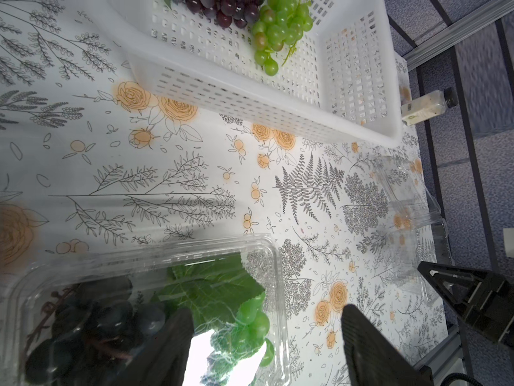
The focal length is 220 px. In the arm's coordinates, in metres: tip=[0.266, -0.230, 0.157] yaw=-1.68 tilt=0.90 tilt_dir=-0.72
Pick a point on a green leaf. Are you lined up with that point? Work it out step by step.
Green leaf: at (213, 284)
Going straight down, the gripper lands at: (195, 285)
Error right in the image ≈ 0.013 m
Error up in the image ≈ -0.001 m
Image right, in the arm's axes = (cos(yaw), sin(yaw)) = (cos(-1.68), sin(-1.68)) = (-0.109, -0.994)
Image up, in the arm's axes = (-sin(yaw), cos(yaw)) = (0.994, -0.109)
Move = error right × image right + error up × image up = 0.013 × (-0.109, -0.994) + (-0.001) × (0.994, -0.109) = (-0.002, -0.013) m
New position = tip + move = (0.266, -0.230) + (-0.002, -0.013) = (0.264, -0.243) m
Distance to move = √((-0.002)² + (-0.013)²) = 0.013 m
Lined up (within 0.02 m)? 0.013 < 0.02, so yes
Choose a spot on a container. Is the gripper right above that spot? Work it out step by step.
Container: at (193, 275)
Going straight down, the gripper lands at: (195, 285)
Error right in the image ≈ 0.001 m
Error up in the image ≈ 0.006 m
Image right, in the arm's axes = (cos(yaw), sin(yaw)) = (cos(-1.68), sin(-1.68)) = (-0.109, -0.994)
Image up, in the arm's axes = (-sin(yaw), cos(yaw)) = (0.994, -0.109)
Move = error right × image right + error up × image up = 0.001 × (-0.109, -0.994) + 0.006 × (0.994, -0.109) = (0.006, -0.002) m
New position = tip + move = (0.266, -0.230) + (0.006, -0.002) = (0.272, -0.232) m
Distance to move = √(0.006² + (-0.002)²) = 0.006 m
Lined up (within 0.02 m)? 0.006 < 0.02, so yes
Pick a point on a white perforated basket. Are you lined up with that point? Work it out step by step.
White perforated basket: at (330, 98)
Going straight down, the gripper lands at: (195, 285)
Error right in the image ≈ 0.217 m
Error up in the image ≈ 0.251 m
Image right, in the arm's axes = (cos(yaw), sin(yaw)) = (cos(-1.68), sin(-1.68)) = (-0.109, -0.994)
Image up, in the arm's axes = (-sin(yaw), cos(yaw)) = (0.994, -0.109)
Move = error right × image right + error up × image up = 0.217 × (-0.109, -0.994) + 0.251 × (0.994, -0.109) = (0.226, -0.243) m
New position = tip + move = (0.266, -0.230) + (0.226, -0.243) = (0.492, -0.473) m
Distance to move = √(0.226² + (-0.243)²) = 0.332 m
Lined up (within 0.02 m)? 0.332 ≥ 0.02, so no
